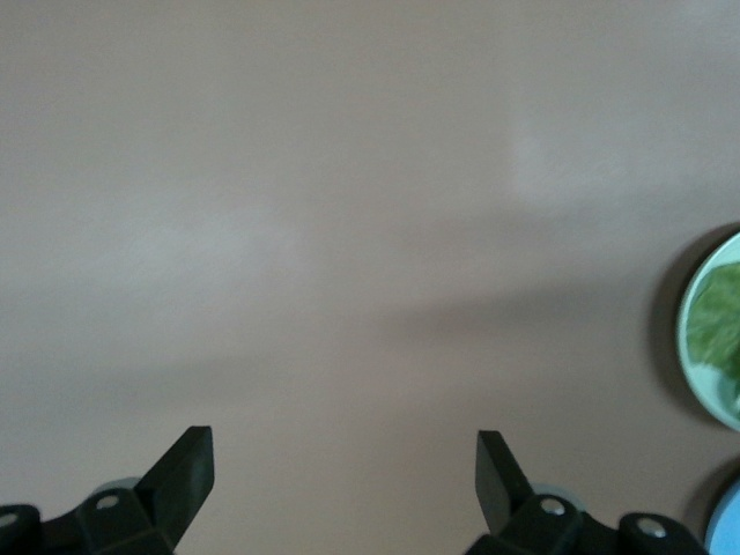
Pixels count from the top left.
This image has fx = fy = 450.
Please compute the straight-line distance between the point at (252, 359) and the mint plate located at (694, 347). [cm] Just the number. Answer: 39
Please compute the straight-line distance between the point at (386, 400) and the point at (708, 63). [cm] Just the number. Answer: 40
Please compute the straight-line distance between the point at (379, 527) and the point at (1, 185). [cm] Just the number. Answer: 45
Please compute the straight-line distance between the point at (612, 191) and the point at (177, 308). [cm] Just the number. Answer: 39
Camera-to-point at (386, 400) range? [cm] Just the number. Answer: 40
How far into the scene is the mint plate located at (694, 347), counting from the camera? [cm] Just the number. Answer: 39
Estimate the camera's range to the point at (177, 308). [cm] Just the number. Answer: 39
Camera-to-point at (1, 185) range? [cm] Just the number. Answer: 38
